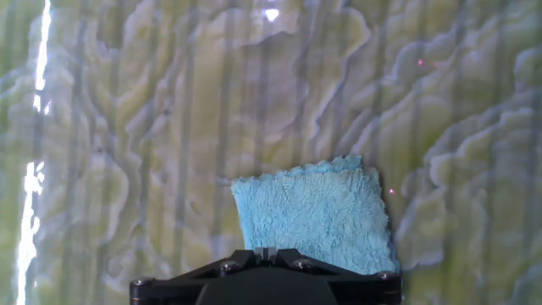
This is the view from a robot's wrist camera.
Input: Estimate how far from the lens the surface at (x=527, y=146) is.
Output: approx. 15.3 in
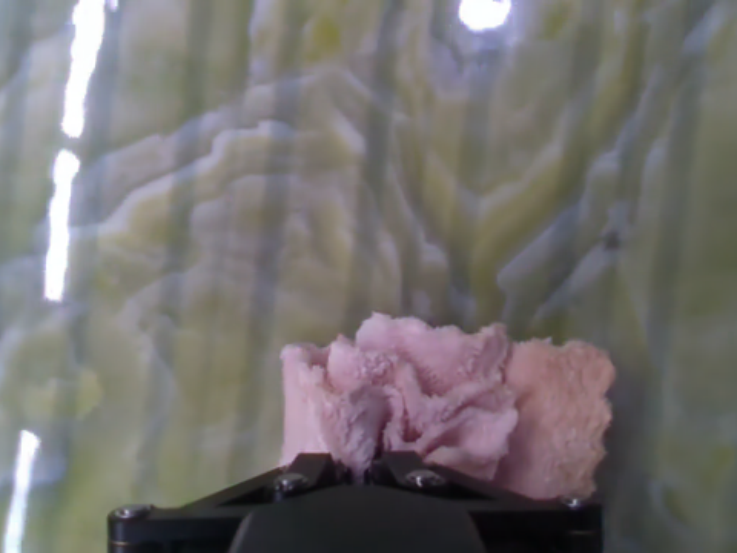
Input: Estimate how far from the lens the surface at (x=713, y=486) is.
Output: approx. 10.6 in
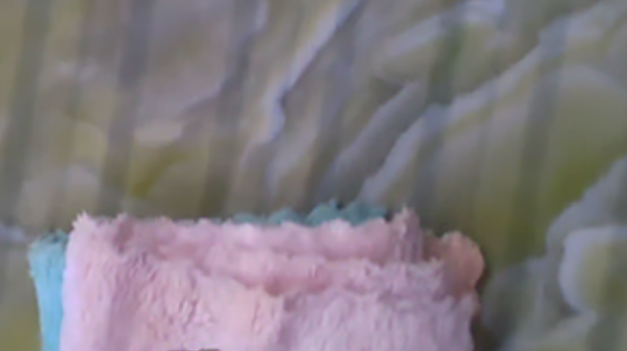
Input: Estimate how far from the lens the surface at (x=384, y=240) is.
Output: approx. 13.9 in
